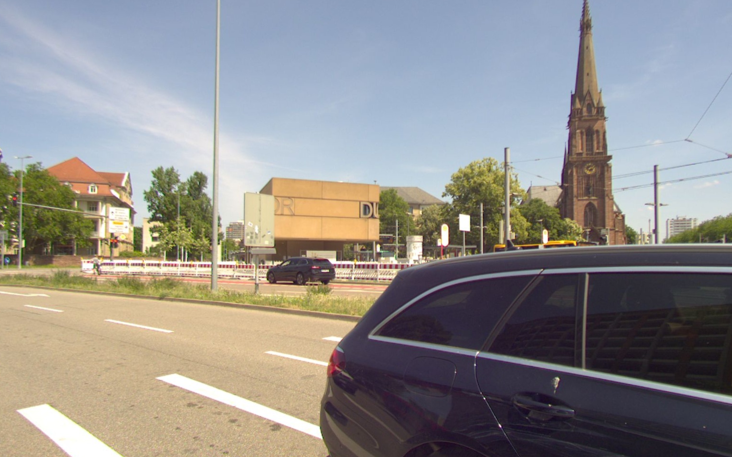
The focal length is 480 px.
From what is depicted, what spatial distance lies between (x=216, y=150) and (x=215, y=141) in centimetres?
29

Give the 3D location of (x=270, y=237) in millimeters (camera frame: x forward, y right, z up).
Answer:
(15376, -3093, -270)

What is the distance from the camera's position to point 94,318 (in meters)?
11.8

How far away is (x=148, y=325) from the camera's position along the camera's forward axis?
401 inches

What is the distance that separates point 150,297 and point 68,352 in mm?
9476

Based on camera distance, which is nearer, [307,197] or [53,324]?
[53,324]

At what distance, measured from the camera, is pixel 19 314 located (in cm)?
1280

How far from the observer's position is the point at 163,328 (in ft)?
31.8

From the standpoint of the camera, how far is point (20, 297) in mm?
18893

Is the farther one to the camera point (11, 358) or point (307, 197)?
point (307, 197)

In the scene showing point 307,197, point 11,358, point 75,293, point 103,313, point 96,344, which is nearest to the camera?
point 11,358

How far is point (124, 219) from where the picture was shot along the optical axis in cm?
4597

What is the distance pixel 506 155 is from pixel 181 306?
17940mm

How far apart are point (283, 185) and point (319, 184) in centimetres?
292

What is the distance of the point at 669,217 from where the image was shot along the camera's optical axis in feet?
6.43

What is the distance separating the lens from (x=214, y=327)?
9584mm

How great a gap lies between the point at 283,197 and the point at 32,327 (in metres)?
28.3

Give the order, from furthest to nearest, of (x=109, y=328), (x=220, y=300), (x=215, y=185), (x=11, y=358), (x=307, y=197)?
(x=307, y=197), (x=215, y=185), (x=220, y=300), (x=109, y=328), (x=11, y=358)

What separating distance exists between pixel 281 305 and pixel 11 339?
18.7 feet

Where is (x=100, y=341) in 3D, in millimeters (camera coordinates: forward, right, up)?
(8310, -4598, -1906)

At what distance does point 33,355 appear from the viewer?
7.28 meters

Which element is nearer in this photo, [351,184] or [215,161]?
[215,161]

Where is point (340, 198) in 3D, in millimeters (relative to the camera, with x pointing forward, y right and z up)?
(39769, -2200, 2475)
